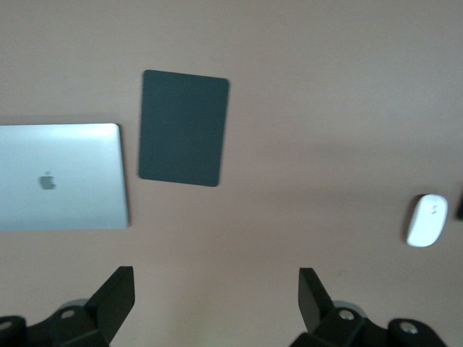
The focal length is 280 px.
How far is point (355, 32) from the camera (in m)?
0.511
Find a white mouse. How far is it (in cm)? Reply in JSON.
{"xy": [430, 215], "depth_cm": 55.9}
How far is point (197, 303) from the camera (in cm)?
61.8
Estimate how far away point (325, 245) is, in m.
0.595
